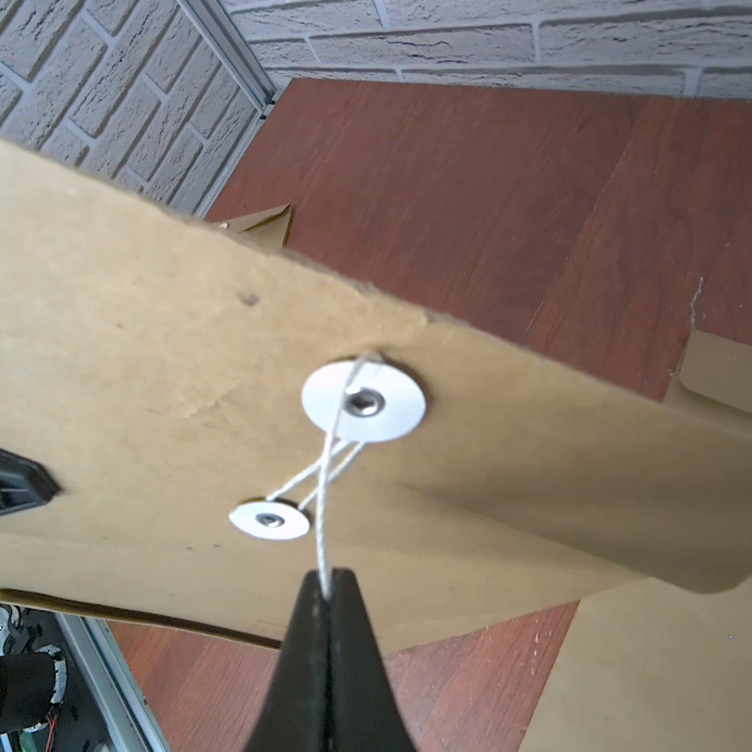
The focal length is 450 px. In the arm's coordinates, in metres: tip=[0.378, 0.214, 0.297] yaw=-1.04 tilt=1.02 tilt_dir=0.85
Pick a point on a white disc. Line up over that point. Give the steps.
White disc: pixel (382, 412)
Spot straight below the gripper: (430, 599)
Offset right in the image ~ 0.021 m (measured in the arm's xy plane; from this camera angle, the point appears left of the landing spot)
Offset up in the image ~ 0.028 m
Image right, in the arm's axes = (cos(yaw), sin(yaw)) = (cos(-1.04), sin(-1.04)) = (0.506, -0.862)
Image up, in the arm's axes = (-sin(yaw), cos(yaw)) = (0.862, 0.506)
Move = offset right * image right + offset up * image up = 0.021 * (0.506, -0.862) + 0.028 * (0.862, 0.506) = (0.035, -0.004) m
Target = tip + move = (0.378, 0.214) + (0.035, -0.004) = (0.413, 0.210) m
Distance to move = sqrt(0.035**2 + (-0.004)**2) = 0.035 m
Lined up to begin with (within 0.02 m)? 0.035 >= 0.02, so no
